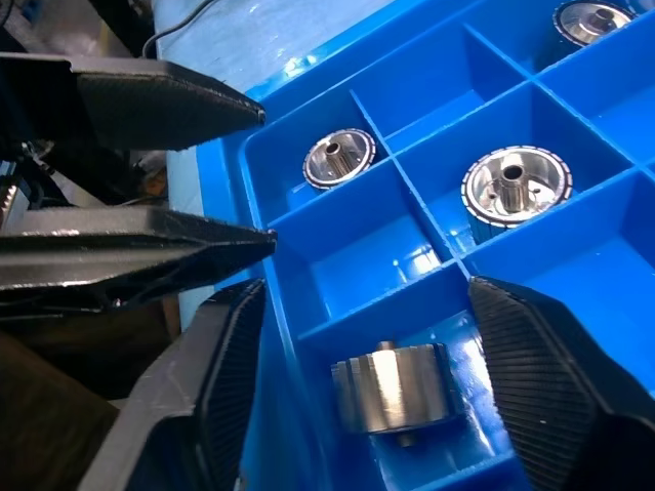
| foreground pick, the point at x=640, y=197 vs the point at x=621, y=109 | the point at x=640, y=197 |
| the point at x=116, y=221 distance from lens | 0.081m |
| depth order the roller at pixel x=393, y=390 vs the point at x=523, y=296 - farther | the roller at pixel x=393, y=390 |
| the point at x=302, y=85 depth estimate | 0.177m |
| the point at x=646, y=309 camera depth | 0.124m |
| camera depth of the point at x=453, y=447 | 0.125m |
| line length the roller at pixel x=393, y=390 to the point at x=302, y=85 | 0.131m |
